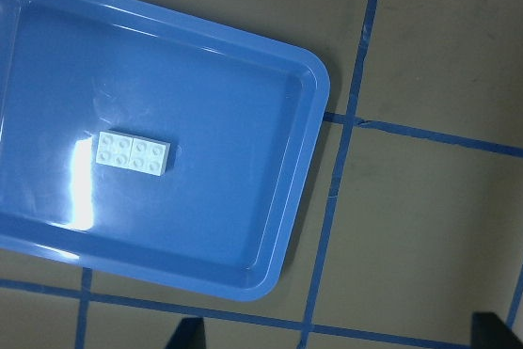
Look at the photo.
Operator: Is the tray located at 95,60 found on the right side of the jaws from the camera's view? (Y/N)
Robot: N
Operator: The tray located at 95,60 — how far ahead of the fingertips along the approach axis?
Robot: About 29.4 centimeters along the axis.
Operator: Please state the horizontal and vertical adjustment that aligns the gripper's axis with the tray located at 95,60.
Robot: It's 22.1 centimeters left and 13.2 centimeters up.
